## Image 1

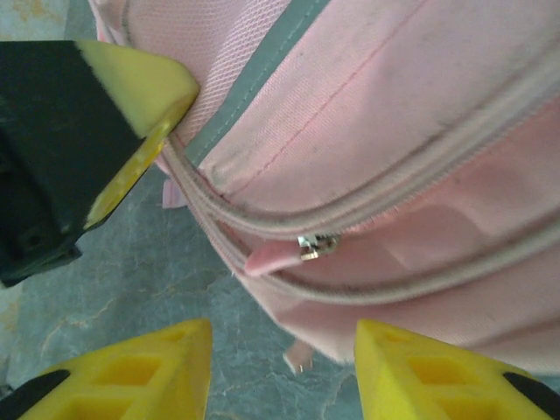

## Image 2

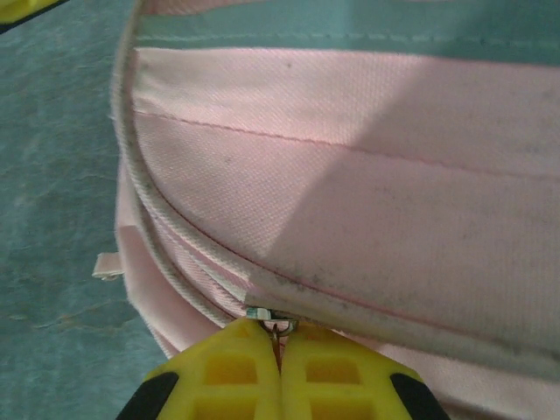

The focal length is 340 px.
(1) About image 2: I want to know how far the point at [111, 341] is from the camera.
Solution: 8.2 inches
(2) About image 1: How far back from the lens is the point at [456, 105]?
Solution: 3.6 inches
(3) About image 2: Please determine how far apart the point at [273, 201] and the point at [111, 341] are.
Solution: 6.8 inches
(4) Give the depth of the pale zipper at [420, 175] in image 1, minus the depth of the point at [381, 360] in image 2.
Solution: 1.2 inches
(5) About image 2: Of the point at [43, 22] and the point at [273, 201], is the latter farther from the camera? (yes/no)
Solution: no
